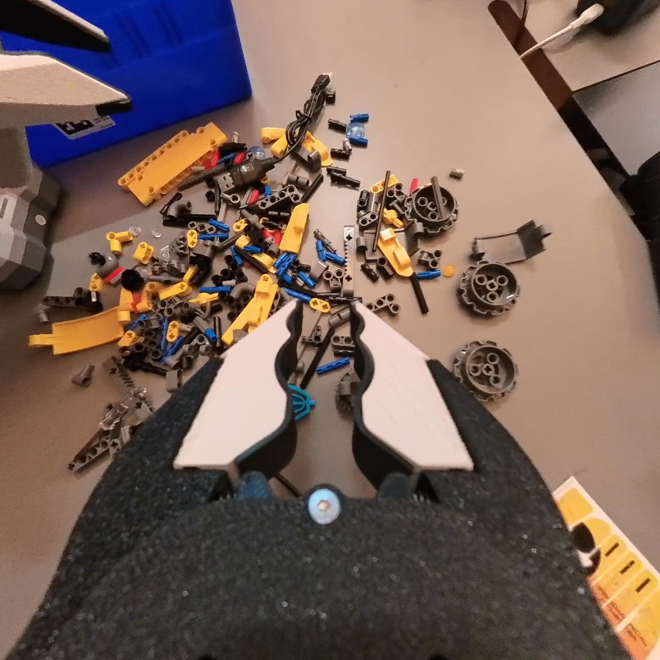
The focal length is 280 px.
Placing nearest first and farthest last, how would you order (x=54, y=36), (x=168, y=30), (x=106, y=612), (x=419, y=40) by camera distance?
(x=106, y=612), (x=54, y=36), (x=168, y=30), (x=419, y=40)

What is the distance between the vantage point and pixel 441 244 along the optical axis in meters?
0.21

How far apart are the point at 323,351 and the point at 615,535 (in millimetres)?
207

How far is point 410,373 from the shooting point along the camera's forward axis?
0.09 meters

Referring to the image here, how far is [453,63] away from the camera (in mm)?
243

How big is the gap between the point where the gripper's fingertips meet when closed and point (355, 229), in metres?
0.09

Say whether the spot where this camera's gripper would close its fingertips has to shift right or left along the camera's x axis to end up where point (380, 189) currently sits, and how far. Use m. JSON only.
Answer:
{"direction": "right", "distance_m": 0.039}

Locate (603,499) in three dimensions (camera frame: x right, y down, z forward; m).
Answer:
(0.167, 0.104, 0.169)

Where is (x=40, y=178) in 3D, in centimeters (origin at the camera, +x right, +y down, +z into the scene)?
(-22.4, -11.7, 21.4)

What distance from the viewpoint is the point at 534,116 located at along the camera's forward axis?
22.7cm

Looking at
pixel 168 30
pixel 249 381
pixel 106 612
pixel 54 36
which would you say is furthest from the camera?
pixel 168 30

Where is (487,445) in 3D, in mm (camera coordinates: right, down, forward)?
(38, 28, 67)

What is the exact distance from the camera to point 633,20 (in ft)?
0.77

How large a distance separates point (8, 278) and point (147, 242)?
9.5cm

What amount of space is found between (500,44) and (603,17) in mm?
82

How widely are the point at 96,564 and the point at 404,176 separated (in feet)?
0.86

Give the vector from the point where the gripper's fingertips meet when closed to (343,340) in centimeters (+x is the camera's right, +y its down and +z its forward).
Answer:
(0.9, 2.1, 3.9)

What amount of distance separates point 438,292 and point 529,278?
6.6 cm

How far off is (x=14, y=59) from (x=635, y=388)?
13.88 inches

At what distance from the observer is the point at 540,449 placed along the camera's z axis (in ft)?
0.58

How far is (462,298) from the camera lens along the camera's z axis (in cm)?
19.2

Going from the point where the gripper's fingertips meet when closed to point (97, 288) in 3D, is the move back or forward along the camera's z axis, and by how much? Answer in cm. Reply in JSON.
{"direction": "forward", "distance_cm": 6.1}

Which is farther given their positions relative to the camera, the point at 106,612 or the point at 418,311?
the point at 418,311

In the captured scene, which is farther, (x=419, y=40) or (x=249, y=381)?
(x=419, y=40)

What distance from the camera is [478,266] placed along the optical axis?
19.4 cm

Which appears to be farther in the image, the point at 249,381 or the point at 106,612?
the point at 249,381

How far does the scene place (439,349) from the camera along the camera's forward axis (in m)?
0.19
